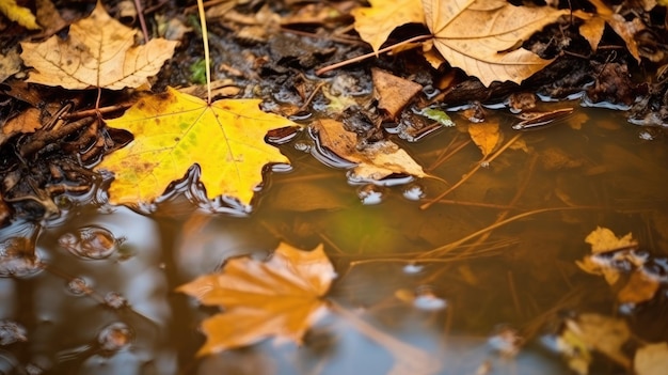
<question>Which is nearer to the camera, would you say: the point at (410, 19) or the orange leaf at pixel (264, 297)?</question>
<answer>The orange leaf at pixel (264, 297)</answer>
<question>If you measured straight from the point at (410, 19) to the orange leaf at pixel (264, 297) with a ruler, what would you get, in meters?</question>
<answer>0.209 m</answer>
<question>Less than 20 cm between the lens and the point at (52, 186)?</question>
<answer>No</answer>
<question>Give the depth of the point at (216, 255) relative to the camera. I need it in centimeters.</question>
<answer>44.7 cm</answer>
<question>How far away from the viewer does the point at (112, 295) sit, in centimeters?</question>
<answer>43.3 cm</answer>
